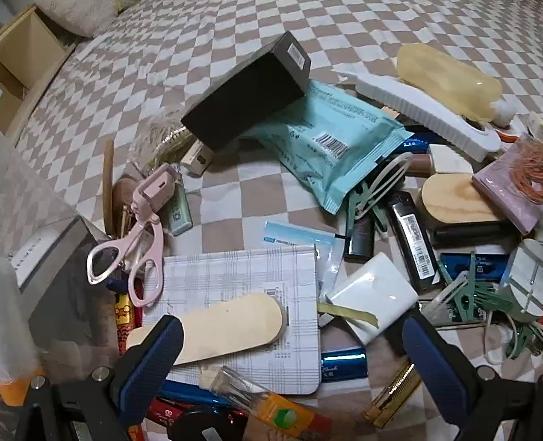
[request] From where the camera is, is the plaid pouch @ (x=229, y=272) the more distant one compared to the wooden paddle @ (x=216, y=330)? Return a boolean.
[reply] True
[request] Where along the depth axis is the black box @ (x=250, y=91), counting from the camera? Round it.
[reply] 18 centimetres.
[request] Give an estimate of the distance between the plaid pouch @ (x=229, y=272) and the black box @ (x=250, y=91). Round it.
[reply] 13 centimetres.
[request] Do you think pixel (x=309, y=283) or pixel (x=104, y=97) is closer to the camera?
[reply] Pixel (x=309, y=283).
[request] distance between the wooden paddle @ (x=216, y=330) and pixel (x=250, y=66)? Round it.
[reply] 18 centimetres.
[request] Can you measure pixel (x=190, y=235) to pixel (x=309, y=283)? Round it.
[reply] 12 centimetres.
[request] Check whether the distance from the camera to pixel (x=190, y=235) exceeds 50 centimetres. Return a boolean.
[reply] False
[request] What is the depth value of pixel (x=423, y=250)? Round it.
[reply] 17 centimetres.
